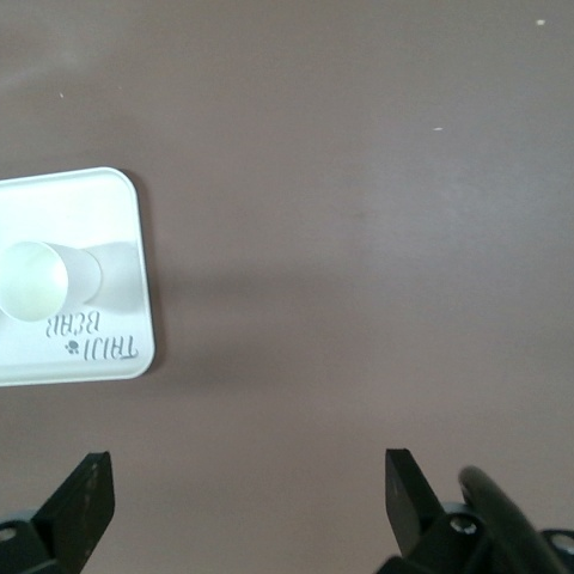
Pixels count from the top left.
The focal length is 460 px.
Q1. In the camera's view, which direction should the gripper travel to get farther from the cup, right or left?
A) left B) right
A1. B) right

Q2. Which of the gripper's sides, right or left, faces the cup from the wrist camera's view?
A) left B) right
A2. A) left

